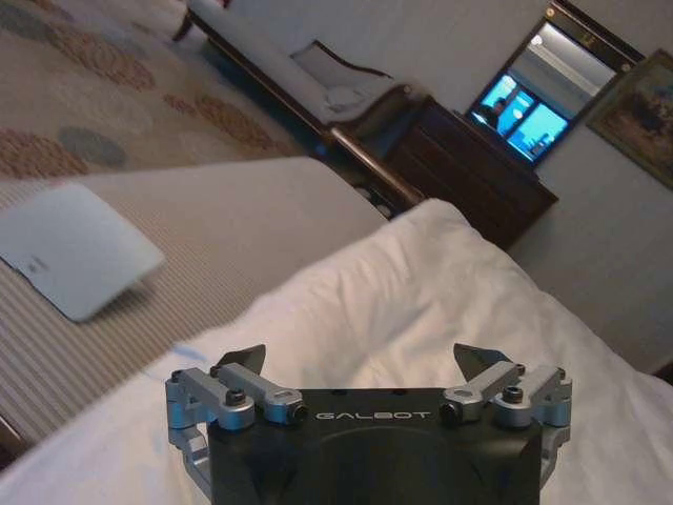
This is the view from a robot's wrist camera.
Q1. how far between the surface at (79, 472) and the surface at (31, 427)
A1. It's about 0.22 meters.

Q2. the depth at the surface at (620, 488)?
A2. Roughly 0.71 meters.

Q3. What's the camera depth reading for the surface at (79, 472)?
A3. Depth: 0.25 meters.

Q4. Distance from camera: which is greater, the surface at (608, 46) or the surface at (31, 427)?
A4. The surface at (608, 46) is the more distant one.

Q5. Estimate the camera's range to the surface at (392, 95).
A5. Roughly 2.73 meters.

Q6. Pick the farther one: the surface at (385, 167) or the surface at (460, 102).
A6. The surface at (460, 102) lies farther out.

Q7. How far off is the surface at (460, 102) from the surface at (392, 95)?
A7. The distance is about 0.77 meters.

